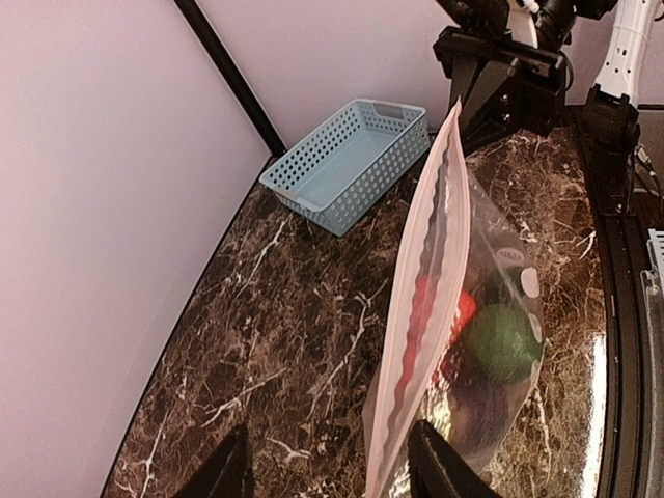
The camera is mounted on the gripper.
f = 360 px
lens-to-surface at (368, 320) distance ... 488 mm
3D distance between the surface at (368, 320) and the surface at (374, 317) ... 8 mm
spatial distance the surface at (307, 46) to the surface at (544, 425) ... 795 mm
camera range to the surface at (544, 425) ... 302 mm
